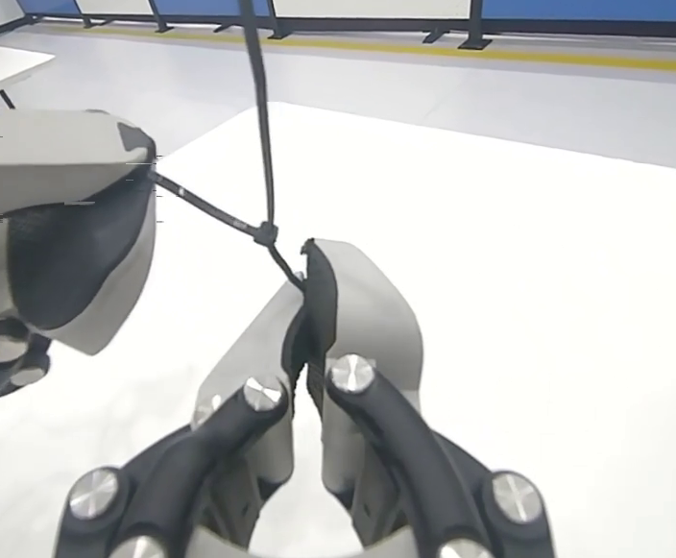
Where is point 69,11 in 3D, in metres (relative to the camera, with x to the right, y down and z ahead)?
(-2.242, -2.248, 3.557)

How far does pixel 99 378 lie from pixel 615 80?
1838mm

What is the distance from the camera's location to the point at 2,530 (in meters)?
0.252

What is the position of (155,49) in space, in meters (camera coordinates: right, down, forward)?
(-1.173, -1.479, 2.722)

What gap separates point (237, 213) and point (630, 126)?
1.418 metres

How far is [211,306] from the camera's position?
1.105 feet

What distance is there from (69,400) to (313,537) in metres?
0.197

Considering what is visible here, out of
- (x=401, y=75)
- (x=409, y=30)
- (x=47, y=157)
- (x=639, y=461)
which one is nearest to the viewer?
(x=47, y=157)

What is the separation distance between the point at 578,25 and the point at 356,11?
1.164 metres

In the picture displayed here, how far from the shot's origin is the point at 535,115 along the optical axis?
1.454 meters

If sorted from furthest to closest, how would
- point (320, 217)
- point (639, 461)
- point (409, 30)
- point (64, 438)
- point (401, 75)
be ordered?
point (409, 30), point (401, 75), point (320, 217), point (64, 438), point (639, 461)

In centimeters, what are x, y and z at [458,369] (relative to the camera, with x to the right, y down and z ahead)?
(7.6, 5.6, 27.1)

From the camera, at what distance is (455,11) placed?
2.015 metres

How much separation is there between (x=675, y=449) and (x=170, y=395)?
0.295m

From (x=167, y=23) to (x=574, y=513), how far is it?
383.1 cm

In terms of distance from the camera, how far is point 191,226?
40.5 centimetres

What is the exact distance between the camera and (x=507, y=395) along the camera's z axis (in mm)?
253

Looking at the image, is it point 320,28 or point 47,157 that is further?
point 320,28

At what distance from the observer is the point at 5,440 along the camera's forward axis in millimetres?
290

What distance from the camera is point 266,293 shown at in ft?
1.101

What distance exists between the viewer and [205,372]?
0.983 ft

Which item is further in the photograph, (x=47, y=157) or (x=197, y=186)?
(x=197, y=186)

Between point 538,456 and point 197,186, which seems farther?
point 197,186
